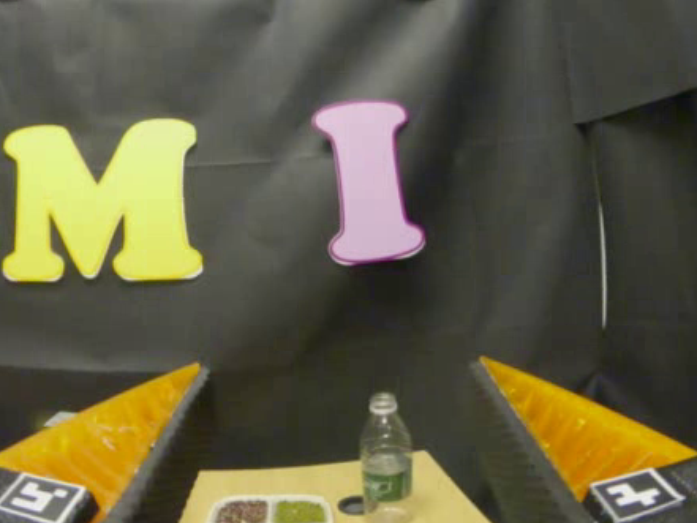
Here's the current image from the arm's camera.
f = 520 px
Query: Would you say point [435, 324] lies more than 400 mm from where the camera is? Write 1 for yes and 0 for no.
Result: 1
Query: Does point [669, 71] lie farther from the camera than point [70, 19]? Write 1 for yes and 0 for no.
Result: 0
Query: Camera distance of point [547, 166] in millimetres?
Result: 896 mm
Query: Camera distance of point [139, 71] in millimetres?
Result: 790 mm
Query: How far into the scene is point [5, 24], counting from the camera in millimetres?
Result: 717 mm
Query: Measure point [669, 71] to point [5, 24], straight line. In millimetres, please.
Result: 1213 mm
